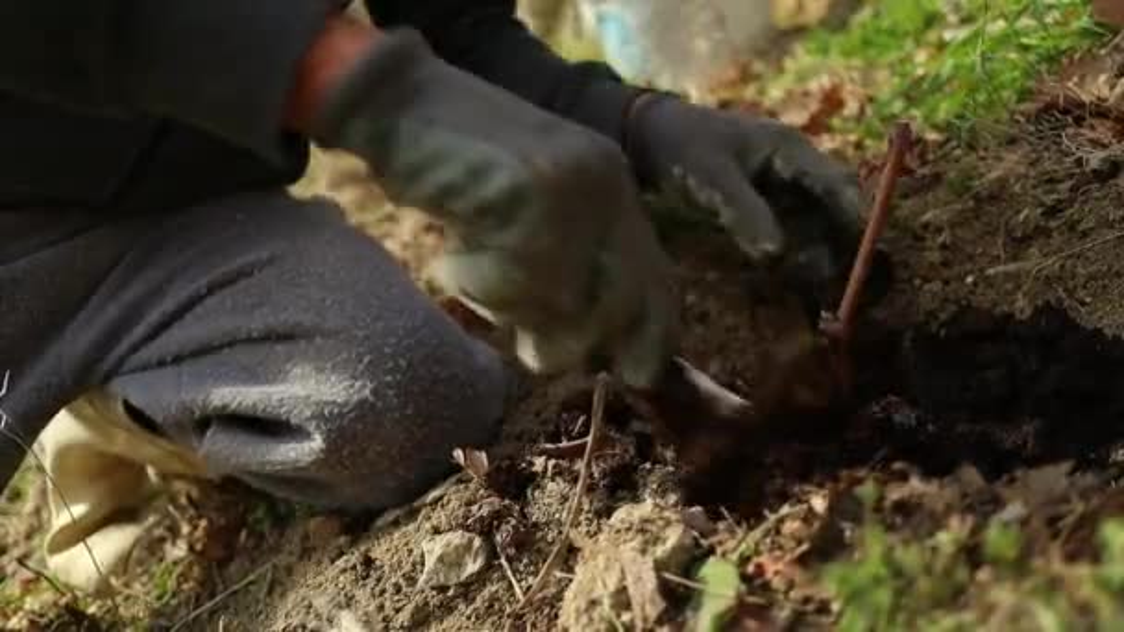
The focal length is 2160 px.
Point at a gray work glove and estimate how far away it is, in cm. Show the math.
Location: (513, 207)
Endpoints: (361, 63), (668, 355)
Apparent span = sqrt((668 - 361)^2 + (355 - 63)^2) = 424 px
Actual span: about 19.3 cm
Distance from the camera = focal length * actual span / apparent span = 2160 * 19.3 / 424 = 98.3 cm
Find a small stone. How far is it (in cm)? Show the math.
Location: (452, 559)
Endpoints: (418, 581), (485, 544)
Apparent span = sqrt((485 - 418)^2 + (581 - 544)^2) = 77 px
Actual span: about 3.9 cm
Distance from the camera = focal length * actual span / apparent span = 2160 * 3.9 / 77 = 109.4 cm
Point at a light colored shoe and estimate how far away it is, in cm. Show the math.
Location: (102, 486)
Endpoints: (80, 590), (119, 400)
Apparent span = sqrt((119 - 80)^2 + (590 - 400)^2) = 194 px
Actual span: about 11.8 cm
Distance from the camera = focal length * actual span / apparent span = 2160 * 11.8 / 194 = 131.4 cm
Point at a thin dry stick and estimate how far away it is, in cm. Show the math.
Location: (575, 496)
Endpoints: (518, 610), (607, 376)
Apparent span = sqrt((607 - 518)^2 + (610 - 376)^2) = 250 px
Actual span: about 12.4 cm
Distance from the camera = focal length * actual span / apparent span = 2160 * 12.4 / 250 = 107.1 cm
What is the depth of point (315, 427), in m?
1.156
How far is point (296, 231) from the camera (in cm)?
120.3
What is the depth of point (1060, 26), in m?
1.348
